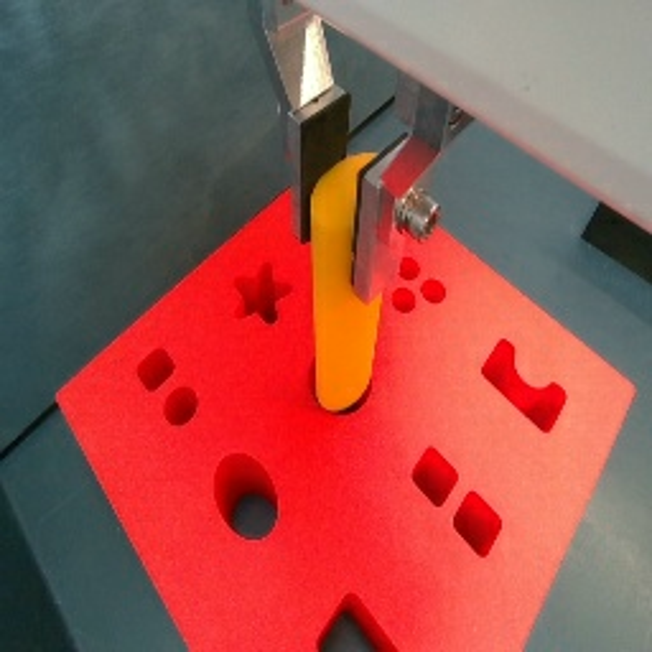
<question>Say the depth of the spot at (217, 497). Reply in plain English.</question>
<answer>20.1 cm from the camera.</answer>
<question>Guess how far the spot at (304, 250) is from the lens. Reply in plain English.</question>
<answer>Around 26.5 cm.</answer>
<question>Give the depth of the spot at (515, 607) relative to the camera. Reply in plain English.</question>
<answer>Around 17.3 cm.</answer>
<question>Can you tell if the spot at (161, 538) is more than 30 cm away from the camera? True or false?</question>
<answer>False</answer>
